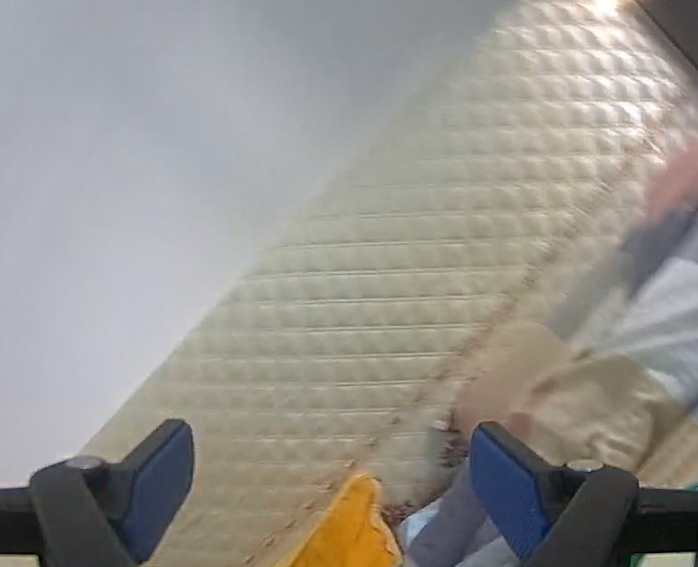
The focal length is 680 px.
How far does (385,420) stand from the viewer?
127.1cm

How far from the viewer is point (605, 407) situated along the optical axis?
811mm

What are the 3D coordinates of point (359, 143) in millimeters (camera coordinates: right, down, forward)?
(23, -288, 1383)

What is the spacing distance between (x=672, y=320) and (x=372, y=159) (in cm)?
67.1

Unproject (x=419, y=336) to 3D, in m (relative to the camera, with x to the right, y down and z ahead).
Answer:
(0.130, 0.098, 1.263)

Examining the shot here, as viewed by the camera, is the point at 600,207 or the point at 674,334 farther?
the point at 600,207

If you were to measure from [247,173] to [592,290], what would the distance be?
2.398 ft

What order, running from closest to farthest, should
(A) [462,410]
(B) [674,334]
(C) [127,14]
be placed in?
(B) [674,334] < (A) [462,410] < (C) [127,14]

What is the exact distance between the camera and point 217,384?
1301mm

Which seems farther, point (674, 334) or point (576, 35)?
point (576, 35)

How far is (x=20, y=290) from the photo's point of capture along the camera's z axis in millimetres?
1431

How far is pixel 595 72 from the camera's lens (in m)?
1.250

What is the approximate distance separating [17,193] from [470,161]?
99.5 cm

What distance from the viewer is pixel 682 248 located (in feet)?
2.697

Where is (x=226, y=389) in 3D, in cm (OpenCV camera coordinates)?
(-23.7, 20.6, 129.9)

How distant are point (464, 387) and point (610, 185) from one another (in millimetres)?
477

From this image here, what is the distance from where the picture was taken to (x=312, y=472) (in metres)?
1.285

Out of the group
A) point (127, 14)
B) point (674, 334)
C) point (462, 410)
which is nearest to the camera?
point (674, 334)

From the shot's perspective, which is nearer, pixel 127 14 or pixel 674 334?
pixel 674 334

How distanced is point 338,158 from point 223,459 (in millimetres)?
649

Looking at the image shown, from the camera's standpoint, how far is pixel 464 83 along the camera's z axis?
126.6 cm

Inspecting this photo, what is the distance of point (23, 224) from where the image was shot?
4.668ft

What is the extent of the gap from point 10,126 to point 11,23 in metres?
0.257
